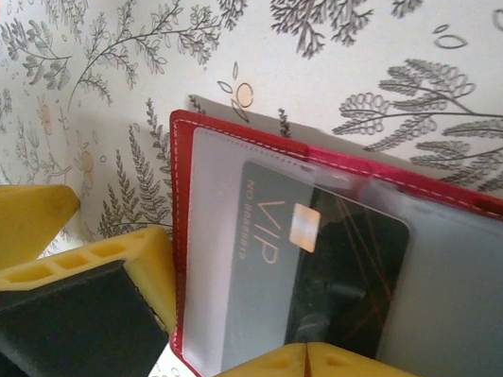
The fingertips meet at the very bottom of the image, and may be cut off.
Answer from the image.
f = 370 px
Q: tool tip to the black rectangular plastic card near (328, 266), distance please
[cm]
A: 2.4
